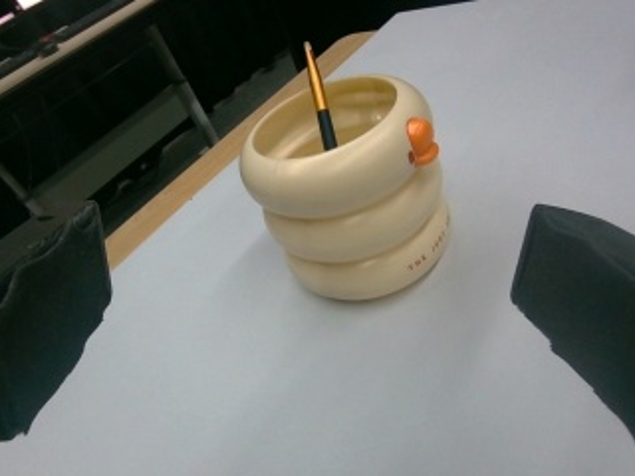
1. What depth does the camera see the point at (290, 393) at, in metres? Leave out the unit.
0.226
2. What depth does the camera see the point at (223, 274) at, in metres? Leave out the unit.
0.318
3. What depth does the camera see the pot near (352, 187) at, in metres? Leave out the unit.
0.197
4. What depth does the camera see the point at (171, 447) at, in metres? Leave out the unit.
0.223
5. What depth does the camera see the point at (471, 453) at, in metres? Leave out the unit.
0.181
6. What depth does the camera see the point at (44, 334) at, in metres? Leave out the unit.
0.068
